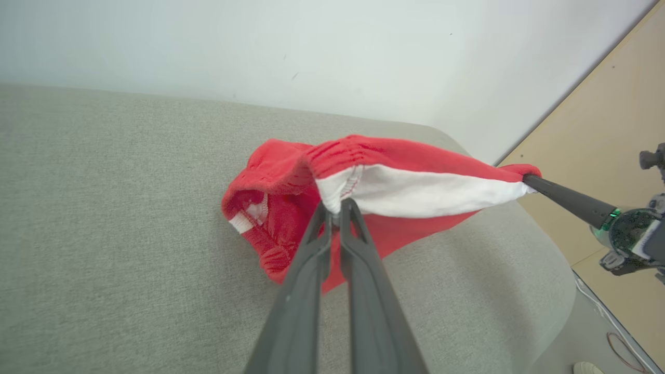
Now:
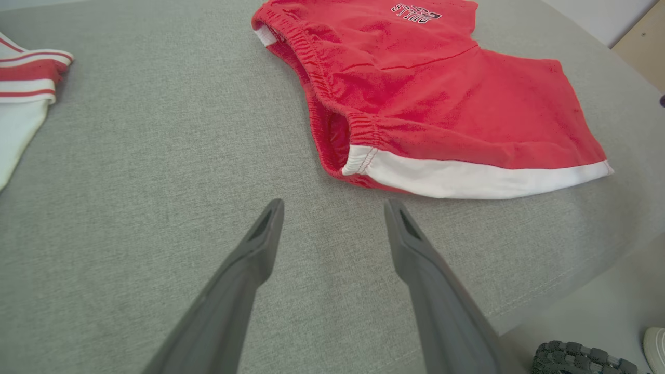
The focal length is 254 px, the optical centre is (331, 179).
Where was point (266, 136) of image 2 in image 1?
[183, 300]
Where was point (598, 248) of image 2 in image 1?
out of view
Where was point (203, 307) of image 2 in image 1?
on the gripper
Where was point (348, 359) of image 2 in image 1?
out of view
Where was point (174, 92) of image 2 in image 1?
[83, 239]
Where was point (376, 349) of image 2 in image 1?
out of view
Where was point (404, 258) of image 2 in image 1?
on the gripper
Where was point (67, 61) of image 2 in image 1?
out of view
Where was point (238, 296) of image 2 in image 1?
on the gripper
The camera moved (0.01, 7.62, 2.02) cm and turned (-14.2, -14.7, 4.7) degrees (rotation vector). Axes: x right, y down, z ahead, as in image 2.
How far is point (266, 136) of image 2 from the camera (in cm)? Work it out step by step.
Match in image 1: (183, 300)
Lens distortion: small
With the camera's turn undone = (183, 300) rotated by (14.2, 14.7, -4.7) degrees = (274, 229)
Shift in y = 229 - 136 = 93 px
Pixels from centre = 229 - 179 = 50 px
Depth = (focal length * move down - pixels from centre * move ahead) / shift = (254 * 7.62 - 50 * 2.02) / 93 = (1935.48 - 101) / 93 = 1834.48 / 93 = 19.7 cm
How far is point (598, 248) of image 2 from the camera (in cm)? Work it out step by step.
Match in image 1: out of view, so can't triangulate
Depth by eye ≈ 22.2 cm
